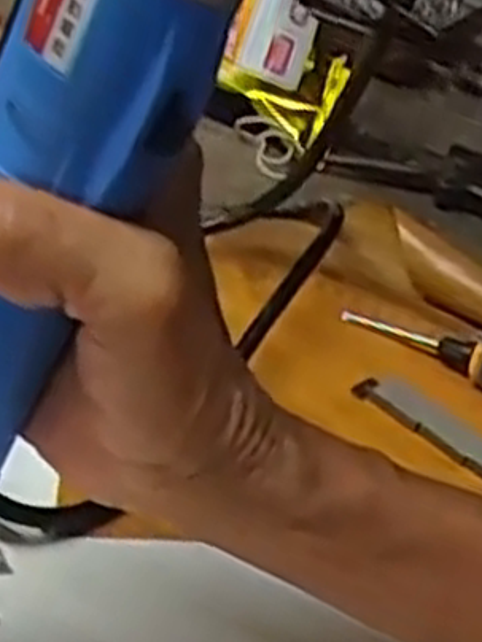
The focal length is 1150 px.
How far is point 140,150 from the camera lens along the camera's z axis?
21.9 cm

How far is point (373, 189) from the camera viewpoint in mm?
552

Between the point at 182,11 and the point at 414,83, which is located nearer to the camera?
the point at 182,11

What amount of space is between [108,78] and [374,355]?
252 mm

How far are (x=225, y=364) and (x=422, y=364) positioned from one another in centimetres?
20.6

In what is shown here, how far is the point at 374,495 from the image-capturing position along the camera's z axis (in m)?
0.262

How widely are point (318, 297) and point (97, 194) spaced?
25.7cm

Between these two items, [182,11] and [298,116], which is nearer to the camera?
[182,11]

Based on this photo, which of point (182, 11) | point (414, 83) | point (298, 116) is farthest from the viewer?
point (414, 83)

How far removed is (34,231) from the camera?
0.702 ft

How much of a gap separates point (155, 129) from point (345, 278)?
0.882ft

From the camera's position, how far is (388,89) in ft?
2.119

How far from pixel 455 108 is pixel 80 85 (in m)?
0.460

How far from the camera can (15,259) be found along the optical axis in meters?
0.215

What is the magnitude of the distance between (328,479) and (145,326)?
6.5 centimetres

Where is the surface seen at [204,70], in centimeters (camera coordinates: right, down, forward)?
(-0.7, -4.6, 21.5)

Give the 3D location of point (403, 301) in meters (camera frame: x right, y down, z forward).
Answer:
(0.067, -0.008, 0.471)

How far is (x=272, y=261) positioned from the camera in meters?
0.491

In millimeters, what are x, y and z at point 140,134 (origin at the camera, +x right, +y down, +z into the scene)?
(-19, -34, 217)

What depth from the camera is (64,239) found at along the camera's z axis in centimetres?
21.5

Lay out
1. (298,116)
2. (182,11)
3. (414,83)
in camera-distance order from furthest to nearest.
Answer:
(414,83) → (298,116) → (182,11)

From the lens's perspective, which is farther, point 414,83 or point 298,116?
point 414,83

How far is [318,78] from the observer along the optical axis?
56.8cm
